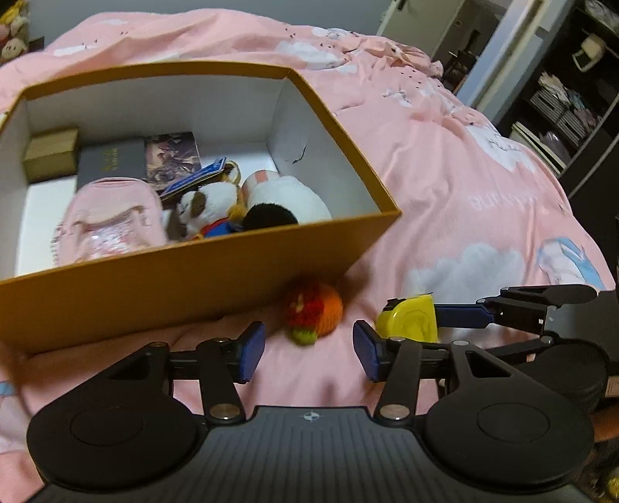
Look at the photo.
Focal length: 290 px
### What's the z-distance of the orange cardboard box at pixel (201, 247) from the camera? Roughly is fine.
Roughly 12 centimeters.

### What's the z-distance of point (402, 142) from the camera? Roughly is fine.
Roughly 32 centimeters.

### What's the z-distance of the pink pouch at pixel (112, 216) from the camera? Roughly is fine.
Roughly 16 centimeters.

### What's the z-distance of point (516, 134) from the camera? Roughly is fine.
Roughly 155 centimeters.

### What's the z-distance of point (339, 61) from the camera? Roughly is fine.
Roughly 63 centimeters.

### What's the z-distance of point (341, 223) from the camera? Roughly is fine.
Roughly 16 centimeters.

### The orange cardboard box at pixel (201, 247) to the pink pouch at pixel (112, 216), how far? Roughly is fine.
The distance is about 10 centimeters.

